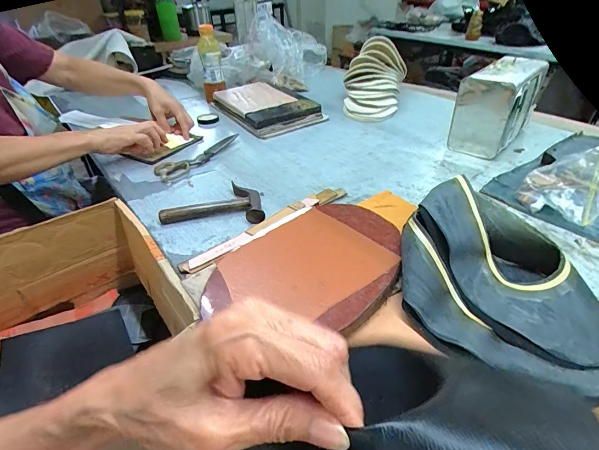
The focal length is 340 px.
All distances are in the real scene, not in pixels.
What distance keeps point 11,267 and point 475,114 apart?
92.3 cm

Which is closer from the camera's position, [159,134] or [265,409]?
[265,409]

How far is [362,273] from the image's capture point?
441 mm

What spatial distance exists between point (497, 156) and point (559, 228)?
24.3 cm

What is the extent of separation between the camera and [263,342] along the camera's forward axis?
0.140 m

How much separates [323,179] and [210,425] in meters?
0.595

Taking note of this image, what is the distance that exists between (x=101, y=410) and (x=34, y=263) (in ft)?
1.806

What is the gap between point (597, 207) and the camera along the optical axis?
0.534m

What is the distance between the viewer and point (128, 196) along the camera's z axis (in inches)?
26.50

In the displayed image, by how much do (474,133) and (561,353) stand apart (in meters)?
0.531

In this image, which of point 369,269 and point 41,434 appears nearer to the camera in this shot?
point 41,434

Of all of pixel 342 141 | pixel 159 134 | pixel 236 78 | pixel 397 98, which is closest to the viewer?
pixel 159 134

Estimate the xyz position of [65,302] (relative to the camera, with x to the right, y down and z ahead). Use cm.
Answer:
(-43.9, 14.4, 64.4)

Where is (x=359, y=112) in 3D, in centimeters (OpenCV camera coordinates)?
(17.5, -32.8, 99.9)

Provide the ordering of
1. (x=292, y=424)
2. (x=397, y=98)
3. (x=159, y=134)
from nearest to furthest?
(x=292, y=424), (x=159, y=134), (x=397, y=98)

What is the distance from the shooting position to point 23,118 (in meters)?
0.689

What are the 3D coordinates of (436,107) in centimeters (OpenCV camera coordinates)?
(35.5, -30.4, 89.2)

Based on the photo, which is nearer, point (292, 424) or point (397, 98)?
point (292, 424)

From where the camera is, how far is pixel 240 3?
153.3 cm

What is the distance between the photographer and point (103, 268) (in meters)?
0.662

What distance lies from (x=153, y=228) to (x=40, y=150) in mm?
233

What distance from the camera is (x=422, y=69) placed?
2.596m

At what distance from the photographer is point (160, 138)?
2.532 feet
